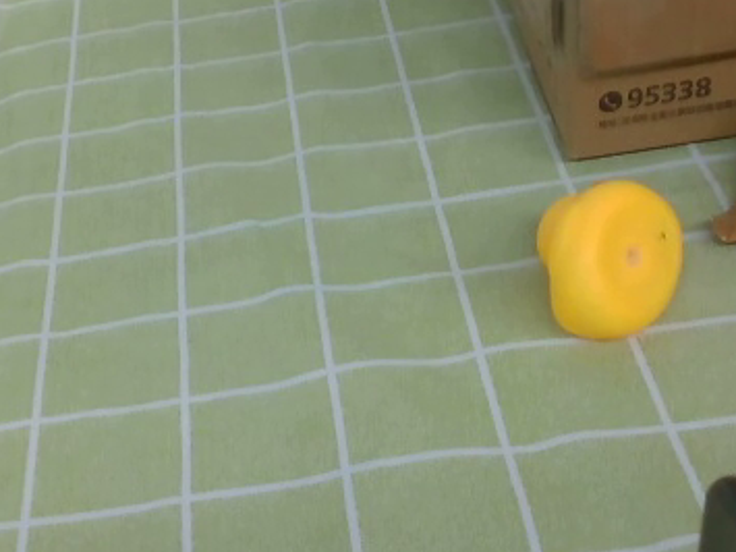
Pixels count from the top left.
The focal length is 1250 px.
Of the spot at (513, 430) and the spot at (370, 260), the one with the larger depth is the spot at (370, 260).
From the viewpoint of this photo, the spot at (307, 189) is 457 mm away.
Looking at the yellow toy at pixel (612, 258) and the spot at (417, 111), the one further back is the spot at (417, 111).
